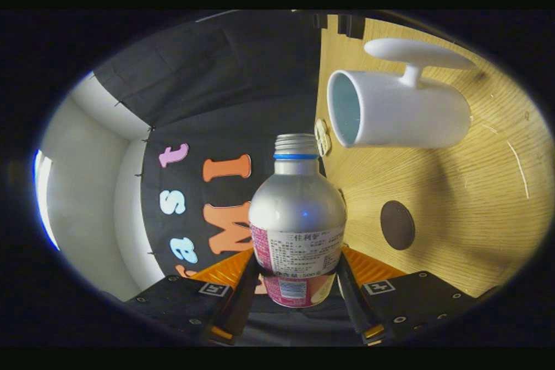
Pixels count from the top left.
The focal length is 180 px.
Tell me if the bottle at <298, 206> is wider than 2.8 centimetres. Yep
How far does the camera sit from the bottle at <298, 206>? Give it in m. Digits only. 0.094
